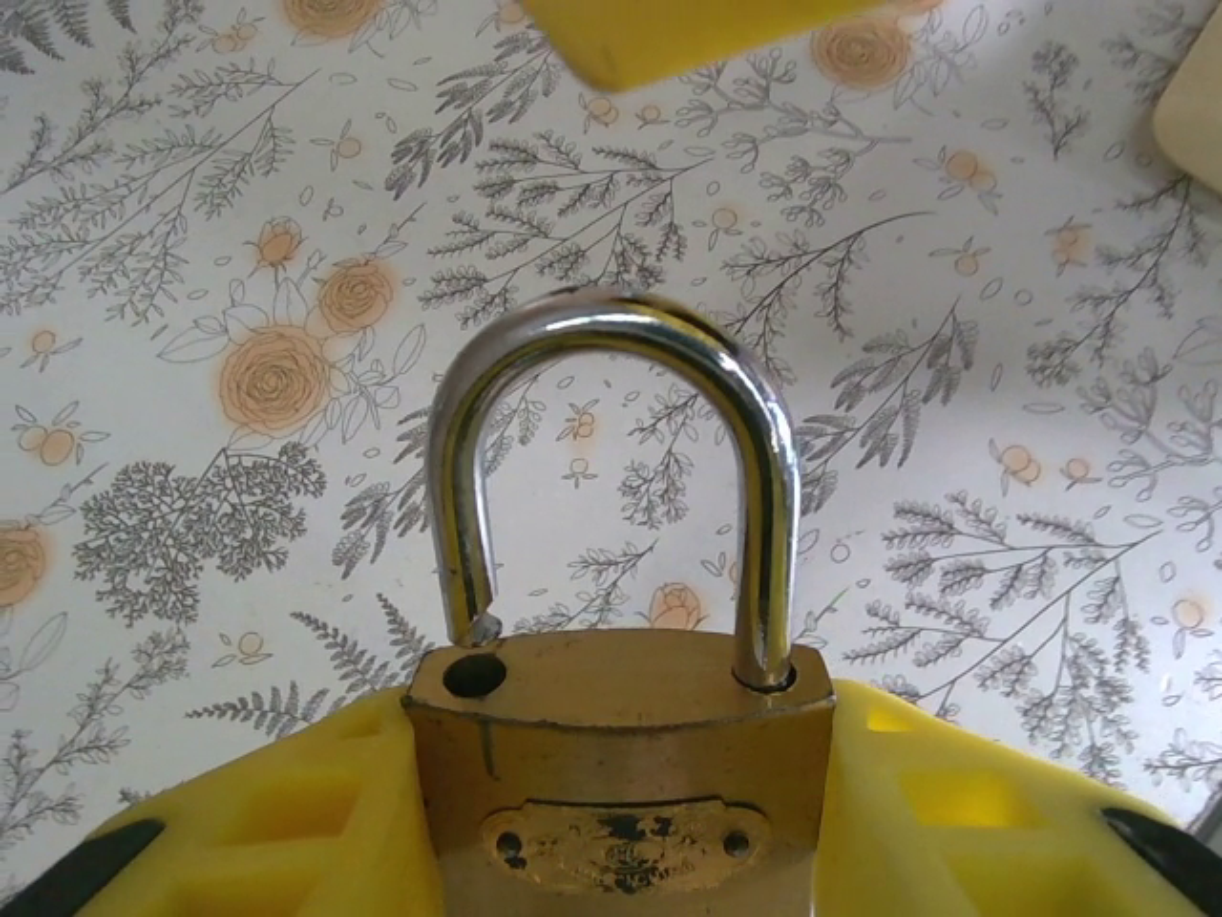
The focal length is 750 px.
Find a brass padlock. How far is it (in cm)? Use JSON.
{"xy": [613, 772], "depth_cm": 7.7}
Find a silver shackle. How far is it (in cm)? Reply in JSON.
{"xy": [566, 323], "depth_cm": 7.6}
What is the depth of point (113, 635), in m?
0.239
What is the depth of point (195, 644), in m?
0.238
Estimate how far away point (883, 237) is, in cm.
27.3
